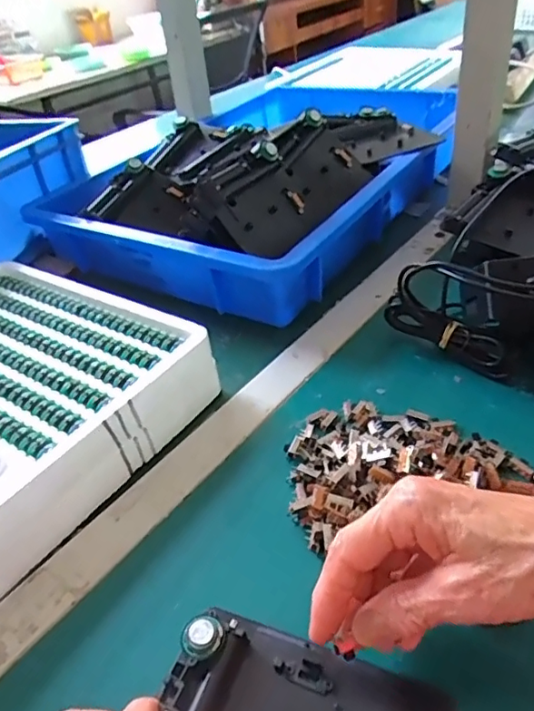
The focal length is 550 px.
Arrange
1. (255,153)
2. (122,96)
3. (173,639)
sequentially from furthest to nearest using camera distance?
(122,96) → (255,153) → (173,639)

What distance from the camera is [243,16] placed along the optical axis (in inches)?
99.69

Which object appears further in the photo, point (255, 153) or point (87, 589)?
point (255, 153)

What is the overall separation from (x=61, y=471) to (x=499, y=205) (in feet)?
1.45

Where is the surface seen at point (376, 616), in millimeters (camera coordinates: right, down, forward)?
(49, 117, 248)

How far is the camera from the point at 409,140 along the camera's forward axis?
0.70 metres

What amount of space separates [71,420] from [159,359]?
80 millimetres

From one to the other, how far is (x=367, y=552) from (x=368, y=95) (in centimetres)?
83.3

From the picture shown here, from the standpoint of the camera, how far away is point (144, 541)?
1.157 feet

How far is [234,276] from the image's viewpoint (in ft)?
1.64

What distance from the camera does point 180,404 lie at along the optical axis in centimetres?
42.0

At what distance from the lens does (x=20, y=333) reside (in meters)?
0.47

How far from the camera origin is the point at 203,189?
0.49 meters

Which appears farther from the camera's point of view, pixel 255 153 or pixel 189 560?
pixel 255 153

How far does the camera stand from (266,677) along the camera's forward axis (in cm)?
27.0

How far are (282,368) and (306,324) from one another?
81 millimetres

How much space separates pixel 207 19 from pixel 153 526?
270.2cm

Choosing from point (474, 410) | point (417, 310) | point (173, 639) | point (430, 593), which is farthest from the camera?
point (417, 310)

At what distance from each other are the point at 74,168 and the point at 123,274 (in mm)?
208

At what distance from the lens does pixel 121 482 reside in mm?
389

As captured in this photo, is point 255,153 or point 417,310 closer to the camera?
point 417,310

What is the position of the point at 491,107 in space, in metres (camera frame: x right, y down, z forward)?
(0.248, -0.274, 0.609)

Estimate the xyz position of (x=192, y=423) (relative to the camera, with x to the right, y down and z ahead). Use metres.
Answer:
(-0.060, 0.055, 0.449)
